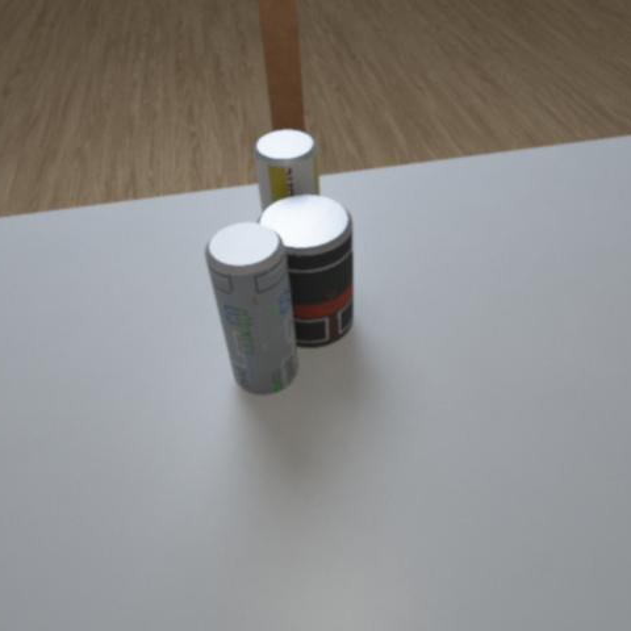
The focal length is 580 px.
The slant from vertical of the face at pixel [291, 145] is 90°.
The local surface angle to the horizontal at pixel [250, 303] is 90°.
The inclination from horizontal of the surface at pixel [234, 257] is 0°.
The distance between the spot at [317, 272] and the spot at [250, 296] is 69 mm.
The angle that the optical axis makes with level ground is 45°.
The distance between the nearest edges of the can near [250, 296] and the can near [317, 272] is 5 mm.
